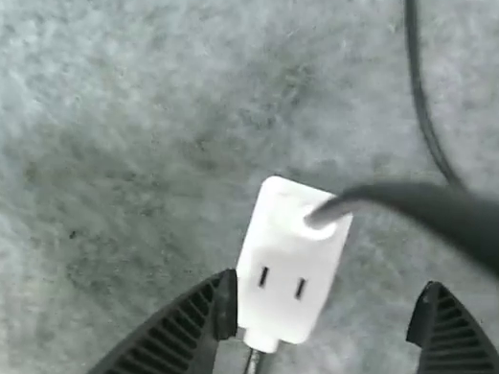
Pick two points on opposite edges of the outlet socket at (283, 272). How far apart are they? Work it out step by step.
True span ≈ 5.7 cm
Endpoints: (259, 350), (311, 187)
Span in the image = √((311 − 259)² + (350 − 187)²) = 171 px
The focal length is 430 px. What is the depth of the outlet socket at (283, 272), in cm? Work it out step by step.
Distance from the camera = focal length × true span / span in the image = 430 × 5.7 / 171 = 14.3 cm
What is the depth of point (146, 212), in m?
0.159
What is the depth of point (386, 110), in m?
0.148
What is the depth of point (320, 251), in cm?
13.6
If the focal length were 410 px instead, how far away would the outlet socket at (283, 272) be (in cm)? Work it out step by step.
Distance from the camera = focal length × true span / span in the image = 410 × 5.7 / 171 = 13.7 cm
